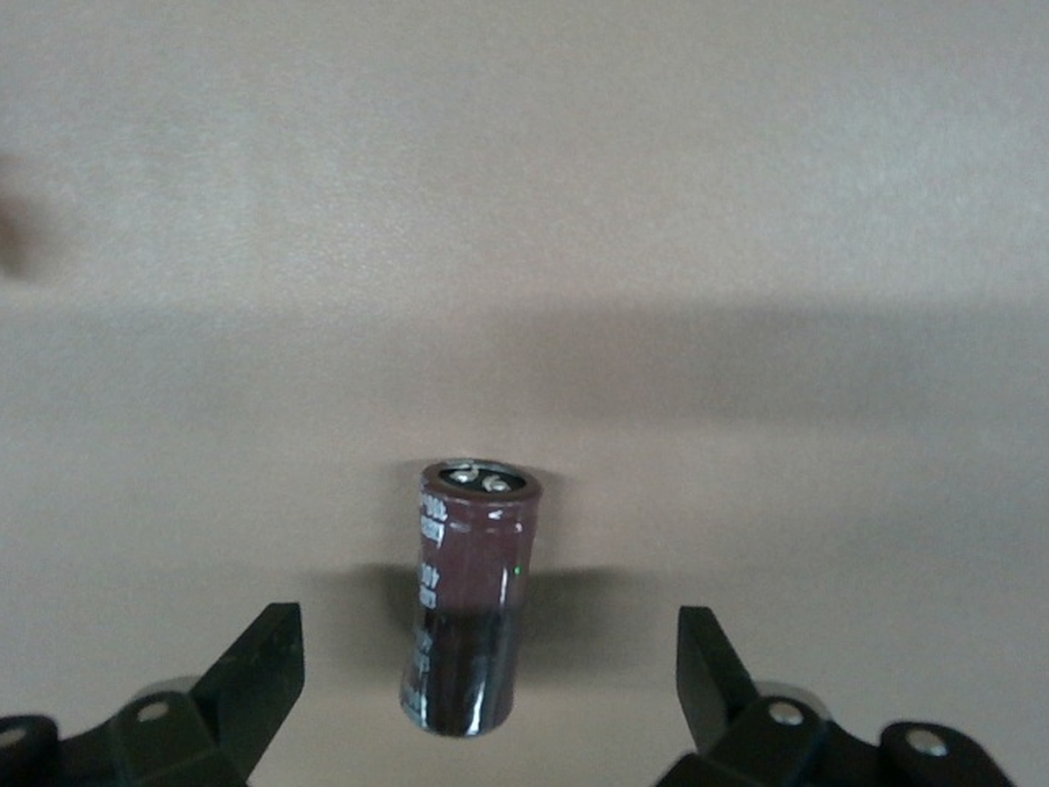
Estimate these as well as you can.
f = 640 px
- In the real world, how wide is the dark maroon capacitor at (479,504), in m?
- 0.024 meters
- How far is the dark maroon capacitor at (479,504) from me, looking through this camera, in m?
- 0.142 meters
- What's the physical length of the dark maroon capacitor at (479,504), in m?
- 0.067 meters
